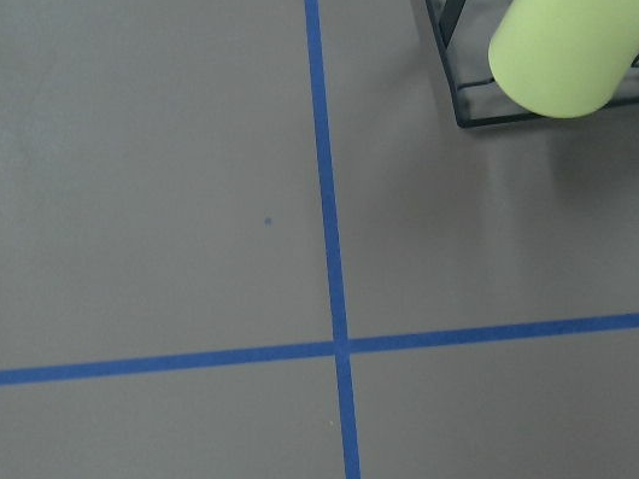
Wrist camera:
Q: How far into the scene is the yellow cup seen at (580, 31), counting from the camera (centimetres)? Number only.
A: 27.0
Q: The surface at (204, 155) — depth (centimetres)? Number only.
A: 40.7
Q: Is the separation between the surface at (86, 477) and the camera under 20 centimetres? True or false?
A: False
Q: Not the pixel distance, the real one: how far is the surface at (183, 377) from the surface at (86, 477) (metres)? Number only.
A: 0.093
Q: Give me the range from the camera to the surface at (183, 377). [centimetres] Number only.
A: 38.5
